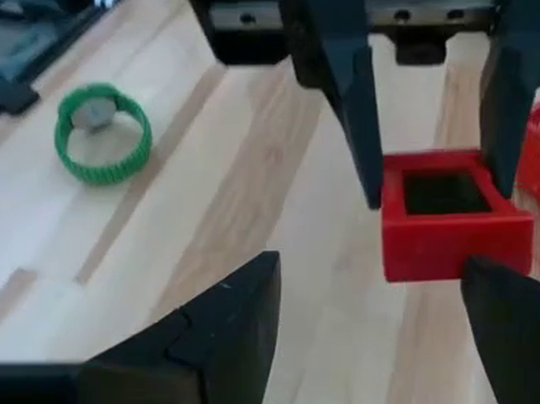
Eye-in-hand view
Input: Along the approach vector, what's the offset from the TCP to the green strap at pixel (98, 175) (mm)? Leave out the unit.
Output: 189
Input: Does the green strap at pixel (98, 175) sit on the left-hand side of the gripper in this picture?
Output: yep
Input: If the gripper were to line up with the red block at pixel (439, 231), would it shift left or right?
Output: right
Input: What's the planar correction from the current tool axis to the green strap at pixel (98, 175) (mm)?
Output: left by 161; down by 39
